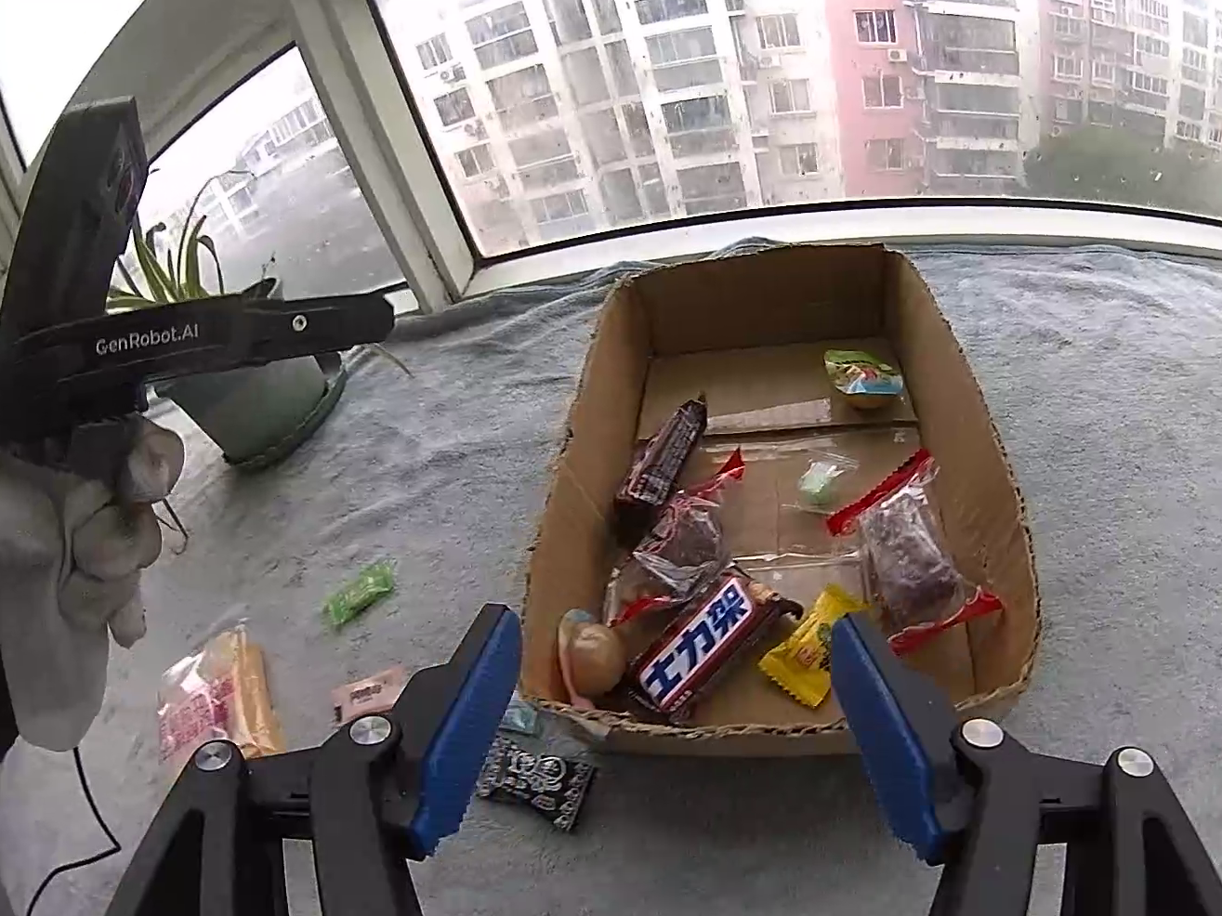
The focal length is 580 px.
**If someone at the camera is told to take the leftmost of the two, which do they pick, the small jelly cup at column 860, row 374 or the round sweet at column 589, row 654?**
The round sweet

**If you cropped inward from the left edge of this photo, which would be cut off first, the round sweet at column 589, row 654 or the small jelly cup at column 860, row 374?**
The round sweet

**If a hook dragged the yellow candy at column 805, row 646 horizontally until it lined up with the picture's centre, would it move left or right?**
Left

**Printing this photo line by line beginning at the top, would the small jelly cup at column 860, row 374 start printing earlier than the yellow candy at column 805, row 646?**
Yes

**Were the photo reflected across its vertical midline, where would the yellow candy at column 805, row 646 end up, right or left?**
Left

